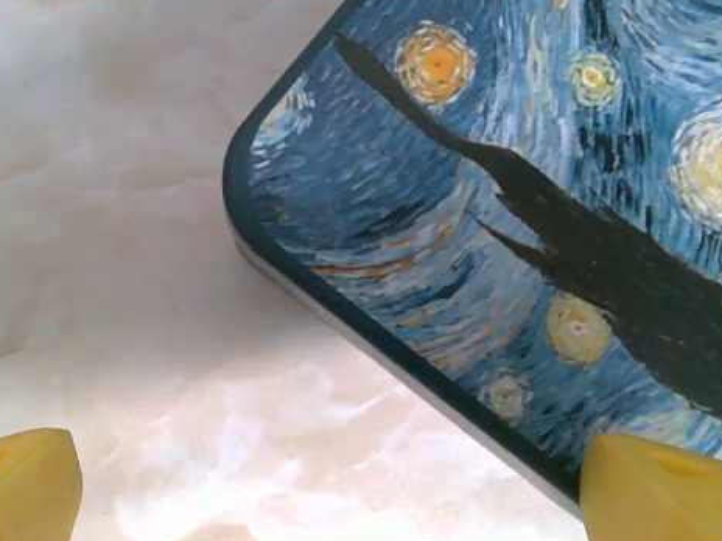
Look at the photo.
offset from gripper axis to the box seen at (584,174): Right: 4.1 cm and up: 3.9 cm
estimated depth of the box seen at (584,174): 9.8 cm
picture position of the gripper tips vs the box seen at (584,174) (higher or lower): Lower
